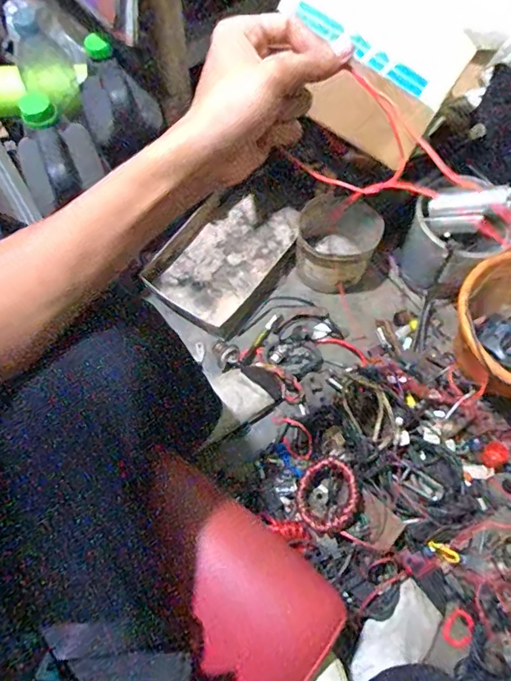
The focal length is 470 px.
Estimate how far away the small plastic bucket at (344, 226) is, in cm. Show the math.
Endpoints: (332, 193), (332, 293)
Physical size ≈ 19.4 cm
Apparent size = 293 - 193 = 100 px
Distance = focal length * physical size / apparent size = 470 * 19.4 / 100 = 91.2 cm
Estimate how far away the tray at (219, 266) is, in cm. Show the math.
Endpoints: (281, 196), (179, 315)
Physical size ≈ 31.2 cm
Apparent size = sqrt((281 - 179)^2 + (315 - 196)^2) = 157 px
Distance = focal length * physical size / apparent size = 470 * 31.2 / 157 = 93.4 cm
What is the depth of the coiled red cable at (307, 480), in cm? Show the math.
Endpoints: (328, 456), (328, 534)
Physical size ≈ 11.5 cm
Apparent size = 534 - 456 = 78 px
Distance = focal length * physical size / apparent size = 470 * 11.5 / 78 = 69.3 cm
